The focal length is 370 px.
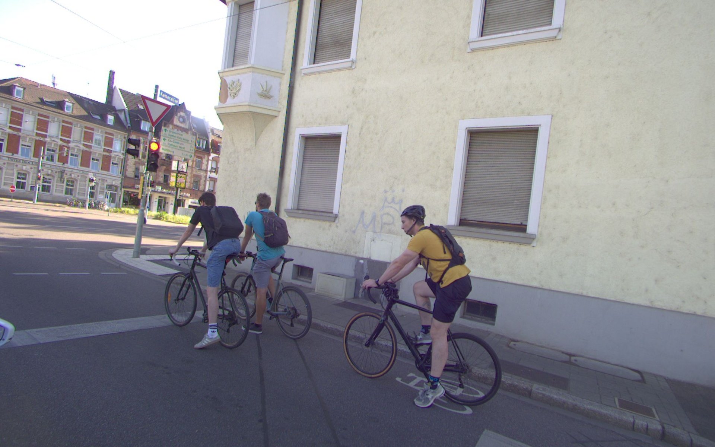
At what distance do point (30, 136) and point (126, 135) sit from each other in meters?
11.2

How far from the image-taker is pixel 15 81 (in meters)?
46.4

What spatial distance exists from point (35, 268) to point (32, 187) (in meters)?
51.9

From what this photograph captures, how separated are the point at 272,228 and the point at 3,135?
56.8 meters

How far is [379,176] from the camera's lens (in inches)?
301

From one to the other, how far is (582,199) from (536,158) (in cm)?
93

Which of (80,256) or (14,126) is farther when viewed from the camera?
(14,126)

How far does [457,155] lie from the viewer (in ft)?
22.3

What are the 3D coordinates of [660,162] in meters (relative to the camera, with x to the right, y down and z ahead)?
(4.34, -0.99, 5.31)

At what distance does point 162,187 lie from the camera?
5827cm

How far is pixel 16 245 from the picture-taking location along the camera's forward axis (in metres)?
9.55

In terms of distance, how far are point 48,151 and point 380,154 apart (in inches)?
2262

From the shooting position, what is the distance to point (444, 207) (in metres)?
6.92

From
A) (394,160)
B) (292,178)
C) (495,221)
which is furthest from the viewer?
(292,178)

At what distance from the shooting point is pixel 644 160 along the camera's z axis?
213 inches

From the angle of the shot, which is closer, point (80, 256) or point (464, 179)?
point (464, 179)

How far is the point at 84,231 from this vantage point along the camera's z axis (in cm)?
1542

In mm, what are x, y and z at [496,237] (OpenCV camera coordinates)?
(2363, 70, 6298)

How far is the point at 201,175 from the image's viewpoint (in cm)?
6538

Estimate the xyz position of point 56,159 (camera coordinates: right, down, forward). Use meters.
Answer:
(-39.28, -9.17, 47.61)

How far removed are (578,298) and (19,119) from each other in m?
60.3

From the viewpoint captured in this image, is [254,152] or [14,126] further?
[14,126]

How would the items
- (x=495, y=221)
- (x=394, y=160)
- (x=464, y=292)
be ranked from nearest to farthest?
1. (x=464, y=292)
2. (x=495, y=221)
3. (x=394, y=160)
